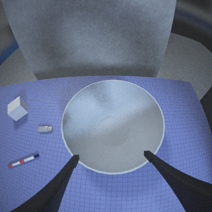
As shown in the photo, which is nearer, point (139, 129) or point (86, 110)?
point (139, 129)

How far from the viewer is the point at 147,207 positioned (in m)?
0.14

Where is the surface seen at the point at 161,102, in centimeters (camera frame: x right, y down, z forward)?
(16.4, -1.1, 28.4)

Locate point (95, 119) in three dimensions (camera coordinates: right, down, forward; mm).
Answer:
(-26, 34, 255)

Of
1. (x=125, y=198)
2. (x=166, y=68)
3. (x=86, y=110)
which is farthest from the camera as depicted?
(x=166, y=68)

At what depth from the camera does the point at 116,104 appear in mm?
267

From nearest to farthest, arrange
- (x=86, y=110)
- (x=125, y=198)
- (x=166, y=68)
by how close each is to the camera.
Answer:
(x=125, y=198) → (x=86, y=110) → (x=166, y=68)

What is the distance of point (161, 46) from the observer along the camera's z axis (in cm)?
50.9

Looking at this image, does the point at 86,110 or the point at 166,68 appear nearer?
the point at 86,110

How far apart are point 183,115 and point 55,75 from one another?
2.785 ft

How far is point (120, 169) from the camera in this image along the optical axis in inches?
5.96

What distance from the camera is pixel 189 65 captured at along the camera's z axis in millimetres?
1721

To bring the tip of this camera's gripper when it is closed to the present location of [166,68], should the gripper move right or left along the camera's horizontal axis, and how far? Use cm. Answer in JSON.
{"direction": "right", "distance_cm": 108.0}

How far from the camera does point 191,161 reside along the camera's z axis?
17.9 cm

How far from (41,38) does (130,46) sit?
0.56m

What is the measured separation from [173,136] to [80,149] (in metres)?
0.23

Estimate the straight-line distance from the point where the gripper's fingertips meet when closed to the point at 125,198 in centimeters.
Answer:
13.4

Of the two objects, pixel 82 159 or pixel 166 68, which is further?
pixel 166 68

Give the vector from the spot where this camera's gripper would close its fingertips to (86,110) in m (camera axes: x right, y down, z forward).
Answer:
(-0.054, -0.053, 0.128)

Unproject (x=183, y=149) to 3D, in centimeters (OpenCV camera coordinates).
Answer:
(19.7, 10.9, 20.1)

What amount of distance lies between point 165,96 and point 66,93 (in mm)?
314

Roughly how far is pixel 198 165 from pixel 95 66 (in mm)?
734

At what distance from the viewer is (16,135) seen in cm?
23.7

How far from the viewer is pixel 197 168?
6.47 inches

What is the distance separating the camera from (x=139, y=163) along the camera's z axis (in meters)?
0.15

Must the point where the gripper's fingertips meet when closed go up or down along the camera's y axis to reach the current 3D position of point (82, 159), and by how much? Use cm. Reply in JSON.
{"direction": "down", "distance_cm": 2.8}

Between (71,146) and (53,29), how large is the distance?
2.057 feet
